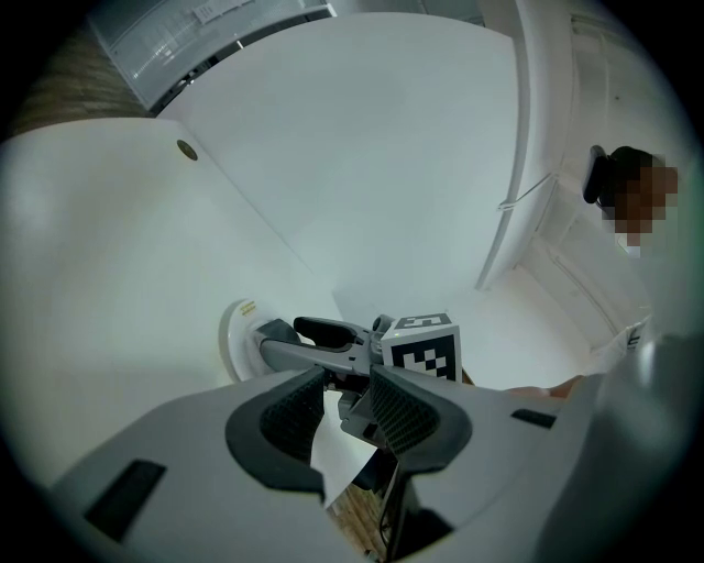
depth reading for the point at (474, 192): 73.2 cm
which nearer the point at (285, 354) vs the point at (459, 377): The point at (459, 377)
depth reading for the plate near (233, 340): 16.2 cm
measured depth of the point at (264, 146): 33.6 cm
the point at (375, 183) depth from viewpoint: 53.4 cm
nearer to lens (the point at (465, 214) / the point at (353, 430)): The point at (353, 430)
